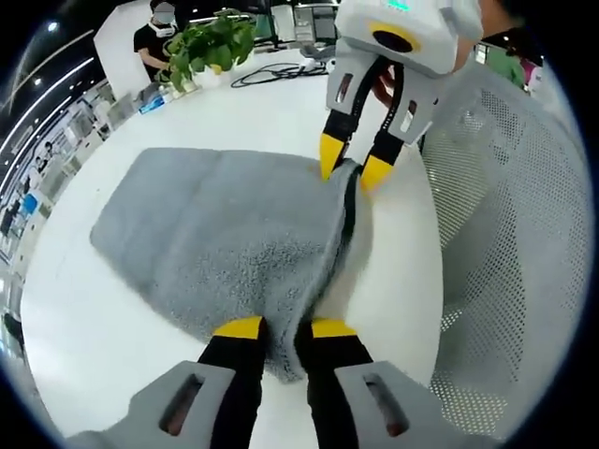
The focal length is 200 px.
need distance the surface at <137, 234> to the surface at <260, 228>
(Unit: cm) approximately 14.8cm
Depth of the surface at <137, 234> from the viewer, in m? approximately 0.170m
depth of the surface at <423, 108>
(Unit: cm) approximately 10.5cm
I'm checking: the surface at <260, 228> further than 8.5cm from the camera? yes
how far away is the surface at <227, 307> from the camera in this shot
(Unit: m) approximately 0.125m
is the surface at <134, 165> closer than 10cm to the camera no
